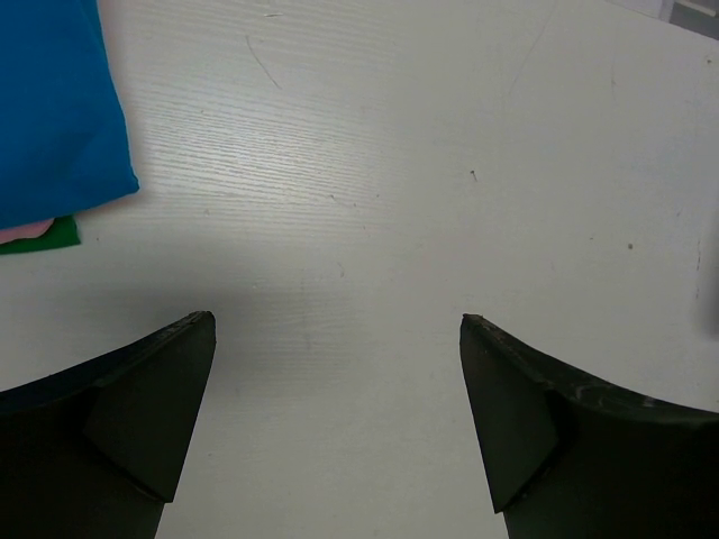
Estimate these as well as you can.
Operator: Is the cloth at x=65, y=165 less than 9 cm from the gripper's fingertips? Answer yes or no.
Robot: No.
